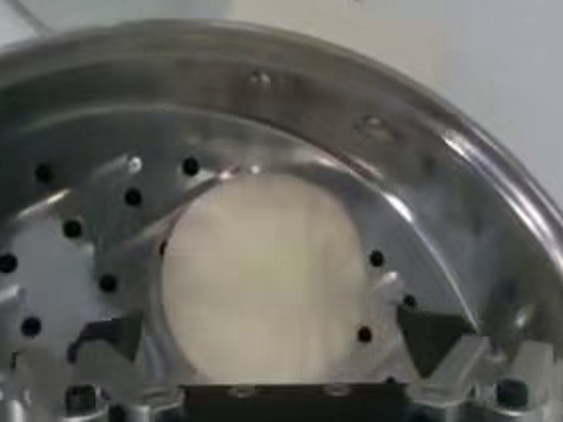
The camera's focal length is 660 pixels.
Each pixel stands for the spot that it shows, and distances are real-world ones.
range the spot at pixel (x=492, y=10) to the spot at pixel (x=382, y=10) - 0.092 meters
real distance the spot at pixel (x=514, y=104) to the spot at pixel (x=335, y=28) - 0.150 meters
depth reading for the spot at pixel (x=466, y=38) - 0.479 meters
